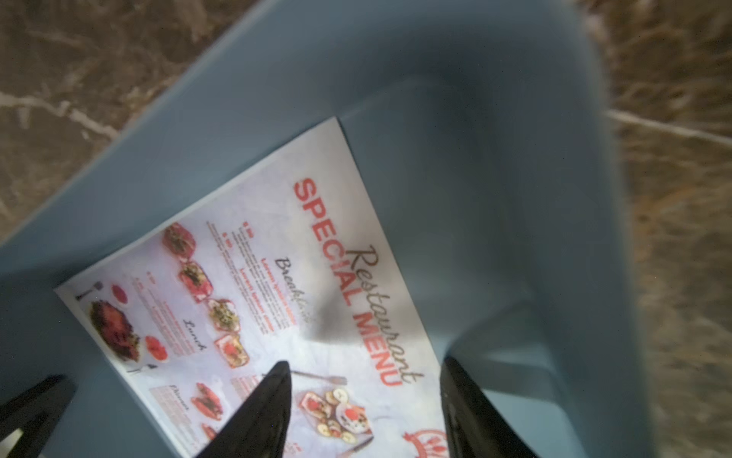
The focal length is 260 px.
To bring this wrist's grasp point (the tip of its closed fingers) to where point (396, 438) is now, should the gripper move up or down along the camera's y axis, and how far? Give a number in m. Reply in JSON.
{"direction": "down", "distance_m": 0.036}

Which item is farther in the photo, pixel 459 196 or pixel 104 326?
pixel 104 326

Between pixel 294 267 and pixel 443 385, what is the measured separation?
2.67 inches

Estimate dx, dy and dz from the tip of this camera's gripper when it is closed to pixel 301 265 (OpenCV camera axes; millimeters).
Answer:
(-25, -37, 3)

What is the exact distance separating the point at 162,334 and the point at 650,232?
8.03 inches

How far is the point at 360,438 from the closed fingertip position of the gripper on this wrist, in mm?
47

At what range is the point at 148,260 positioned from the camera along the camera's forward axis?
0.122 m

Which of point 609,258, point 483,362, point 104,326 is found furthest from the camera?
point 104,326

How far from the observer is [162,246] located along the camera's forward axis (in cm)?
11.7

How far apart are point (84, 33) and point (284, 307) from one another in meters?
0.125

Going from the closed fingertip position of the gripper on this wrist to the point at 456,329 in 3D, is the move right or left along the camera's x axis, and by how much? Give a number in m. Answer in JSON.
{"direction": "right", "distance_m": 0.032}

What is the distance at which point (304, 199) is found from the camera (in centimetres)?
8.9

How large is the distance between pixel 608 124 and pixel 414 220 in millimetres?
52

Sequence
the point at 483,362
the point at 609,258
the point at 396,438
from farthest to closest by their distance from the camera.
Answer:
the point at 396,438, the point at 483,362, the point at 609,258

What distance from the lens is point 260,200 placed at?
0.309ft

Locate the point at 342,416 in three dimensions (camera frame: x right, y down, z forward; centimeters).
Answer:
(-1.0, 8.1, 11.7)

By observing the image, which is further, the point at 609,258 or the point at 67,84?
the point at 67,84

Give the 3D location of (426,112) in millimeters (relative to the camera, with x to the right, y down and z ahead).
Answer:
(17, -30, 72)

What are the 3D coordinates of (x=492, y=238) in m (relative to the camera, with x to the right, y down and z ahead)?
(0.039, 0.003, 0.078)

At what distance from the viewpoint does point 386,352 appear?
0.327 feet

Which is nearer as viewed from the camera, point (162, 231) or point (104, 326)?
point (162, 231)

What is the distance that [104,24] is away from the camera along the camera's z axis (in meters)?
0.094

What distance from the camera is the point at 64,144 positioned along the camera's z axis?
4.76 inches

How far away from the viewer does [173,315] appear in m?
0.130

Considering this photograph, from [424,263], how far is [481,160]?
34mm

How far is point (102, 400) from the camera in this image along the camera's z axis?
0.163 metres

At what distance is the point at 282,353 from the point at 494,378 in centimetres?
8.7
